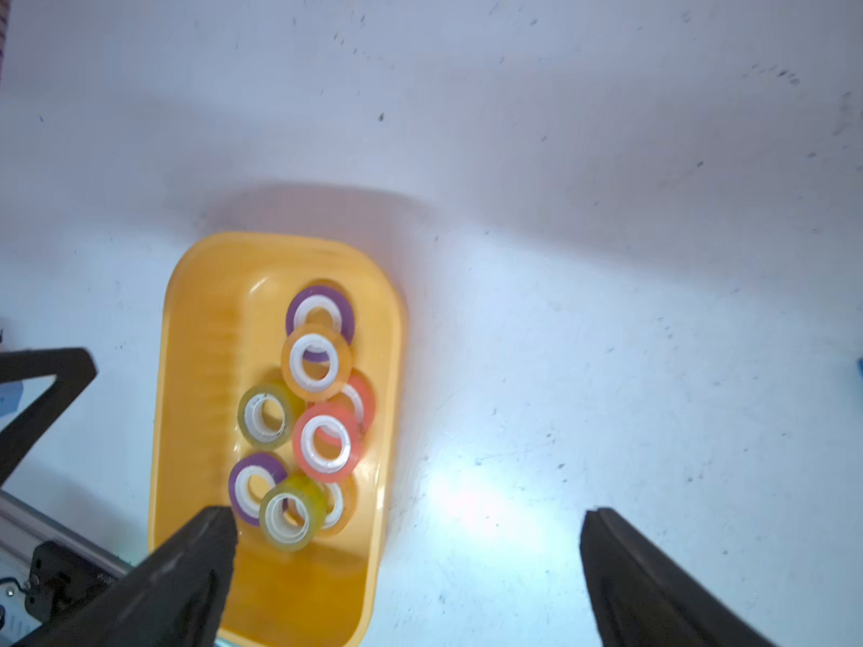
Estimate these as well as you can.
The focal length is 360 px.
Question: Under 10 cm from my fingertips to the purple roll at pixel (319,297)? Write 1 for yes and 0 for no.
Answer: 0

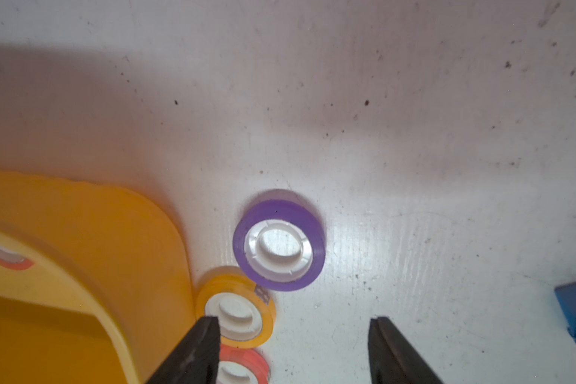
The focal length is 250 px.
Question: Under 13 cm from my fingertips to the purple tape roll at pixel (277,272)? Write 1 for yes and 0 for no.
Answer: 1

